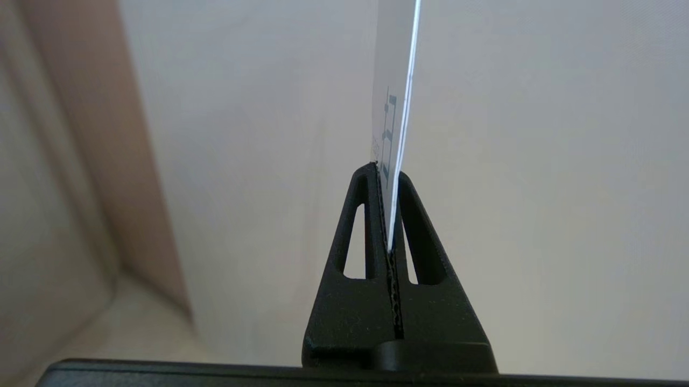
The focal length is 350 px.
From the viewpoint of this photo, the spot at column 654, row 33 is 7.6 inches away.
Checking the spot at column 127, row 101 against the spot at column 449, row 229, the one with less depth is the spot at column 449, row 229.
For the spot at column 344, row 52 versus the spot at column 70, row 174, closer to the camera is the spot at column 344, row 52.
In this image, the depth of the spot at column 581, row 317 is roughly 12.9 inches.
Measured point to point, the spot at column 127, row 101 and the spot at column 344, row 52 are 16.5 inches apart.
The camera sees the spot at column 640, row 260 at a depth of 10.7 inches.
